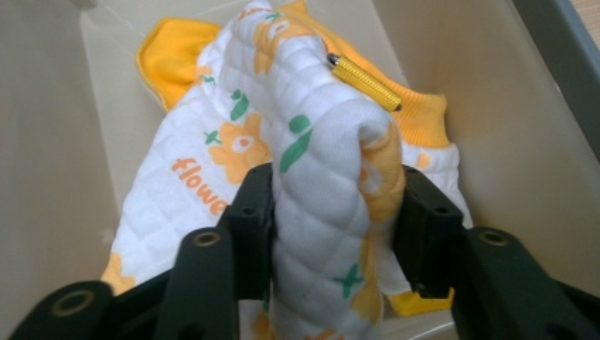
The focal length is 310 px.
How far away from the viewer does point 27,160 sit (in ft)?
0.387

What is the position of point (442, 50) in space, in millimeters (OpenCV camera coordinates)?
(65, -55, 141)

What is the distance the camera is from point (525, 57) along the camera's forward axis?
0.102 meters

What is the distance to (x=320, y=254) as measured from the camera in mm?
67

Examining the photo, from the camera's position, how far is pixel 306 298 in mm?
69

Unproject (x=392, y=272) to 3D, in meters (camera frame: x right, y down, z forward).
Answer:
(0.028, 0.031, 0.094)

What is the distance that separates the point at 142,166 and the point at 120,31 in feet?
0.377

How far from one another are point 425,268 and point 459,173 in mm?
95

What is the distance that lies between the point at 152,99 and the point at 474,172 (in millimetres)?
175

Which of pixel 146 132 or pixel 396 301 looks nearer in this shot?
pixel 396 301

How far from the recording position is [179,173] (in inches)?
4.63

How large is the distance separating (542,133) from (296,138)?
0.302 feet

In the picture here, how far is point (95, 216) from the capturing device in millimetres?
144

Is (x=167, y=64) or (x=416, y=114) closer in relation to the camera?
(x=416, y=114)

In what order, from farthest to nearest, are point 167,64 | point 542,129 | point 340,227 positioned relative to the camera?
point 167,64
point 542,129
point 340,227

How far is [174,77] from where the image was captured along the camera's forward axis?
0.513 feet

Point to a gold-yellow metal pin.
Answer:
[364, 82]

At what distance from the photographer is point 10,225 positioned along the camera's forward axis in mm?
103
